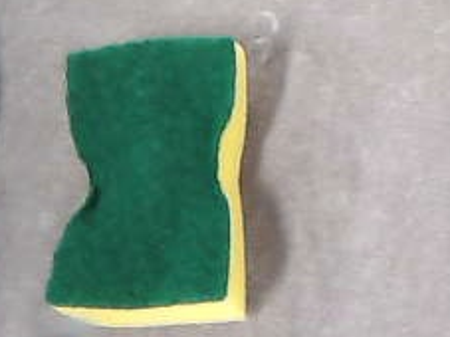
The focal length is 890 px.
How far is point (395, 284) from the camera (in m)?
0.315
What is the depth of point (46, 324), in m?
0.341
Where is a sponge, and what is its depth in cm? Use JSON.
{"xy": [153, 181], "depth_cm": 31.0}
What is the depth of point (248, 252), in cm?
33.1
